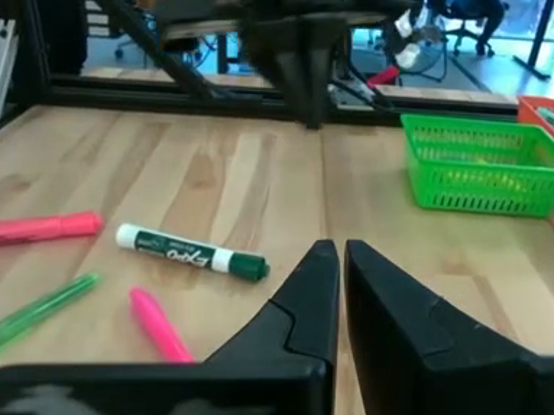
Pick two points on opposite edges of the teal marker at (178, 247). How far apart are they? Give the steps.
Physical size: about 12.0 cm
Endpoints: (117, 232), (268, 271)
Size in pixels = sqrt((268 - 117)^2 + (271 - 232)^2) = 156 px
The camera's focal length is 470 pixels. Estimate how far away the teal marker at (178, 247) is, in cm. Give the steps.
Depth = focal length * physical size / size in pixels = 470 * 12.0 / 156 = 36.2 cm
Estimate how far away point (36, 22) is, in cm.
56.2
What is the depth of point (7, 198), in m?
0.41
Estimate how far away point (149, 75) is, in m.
0.71
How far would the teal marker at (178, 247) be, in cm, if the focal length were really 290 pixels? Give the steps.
Depth = focal length * physical size / size in pixels = 290 * 12.0 / 156 = 22.3 cm
